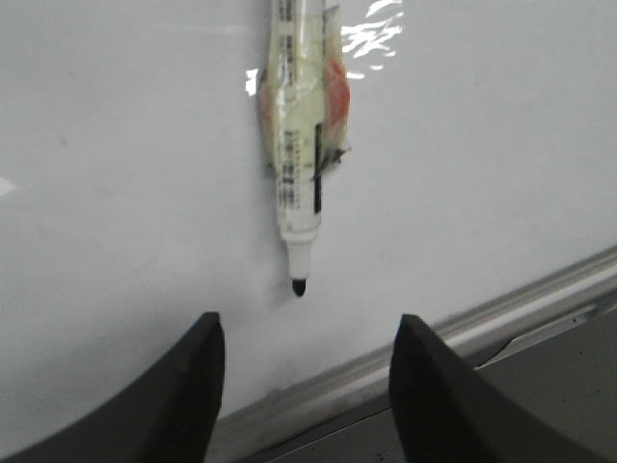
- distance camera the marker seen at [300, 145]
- Approximately 6 inches.
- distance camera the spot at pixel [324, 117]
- Approximately 6 inches.
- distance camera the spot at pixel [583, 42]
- Approximately 7 inches.
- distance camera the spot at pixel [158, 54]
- Approximately 6 inches.
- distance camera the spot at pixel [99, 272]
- Approximately 7 inches.
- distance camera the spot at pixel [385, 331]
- Approximately 8 inches.
